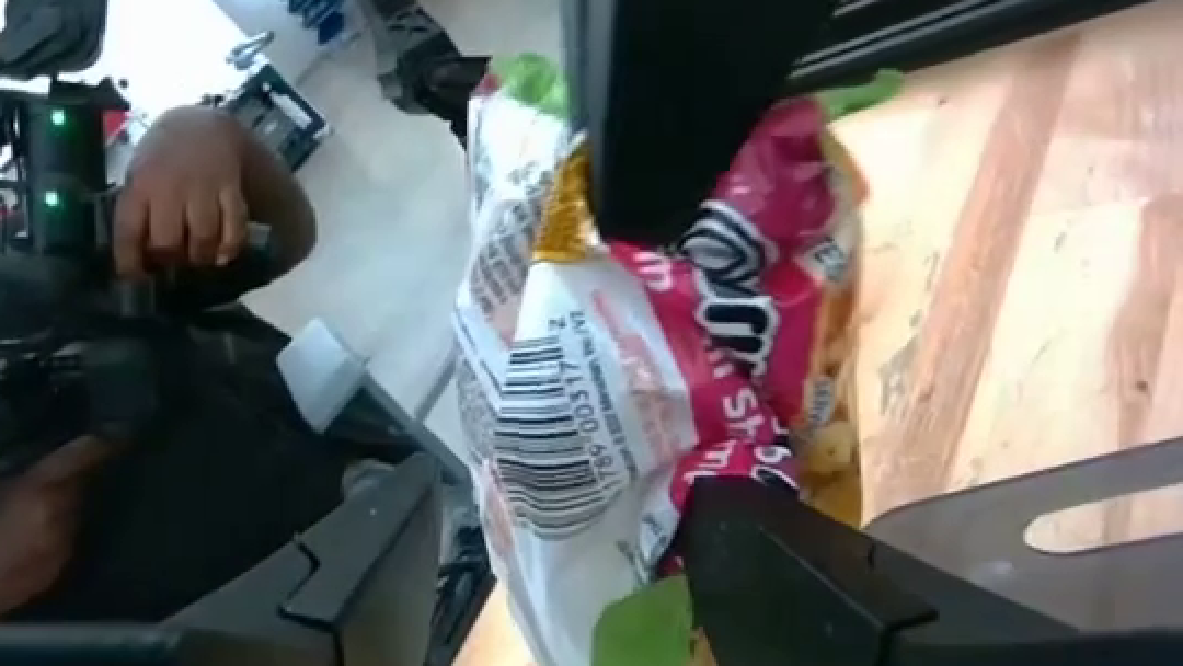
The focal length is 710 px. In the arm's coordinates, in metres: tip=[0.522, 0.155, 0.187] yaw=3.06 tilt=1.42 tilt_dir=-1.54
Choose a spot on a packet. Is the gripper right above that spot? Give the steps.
Packet: pixel (596, 399)
Where the gripper would land: (556, 478)
Offset right in the image ≈ 0.016 m
Offset up in the image ≈ -0.009 m (as if seen from straight overhead; perspective puts the point's pixel above the landing spot)
Image right, in the arm's axes = (cos(yaw), sin(yaw)) = (cos(3.06), sin(3.06)) = (-0.997, 0.082)
Image up, in the arm's axes = (-sin(yaw), cos(yaw)) = (-0.082, -0.997)
Move = offset right × image right + offset up × image up = 0.016 × (-0.997, 0.082) + (-0.009) × (-0.082, -0.997) = (-0.015, 0.010) m
New position = tip + move = (0.522, 0.155) + (-0.015, 0.010) = (0.507, 0.165) m
Distance to move = √((-0.015)² + 0.010²) = 0.018 m
Lined up (within 0.02 m)? 0.018 < 0.02, so yes
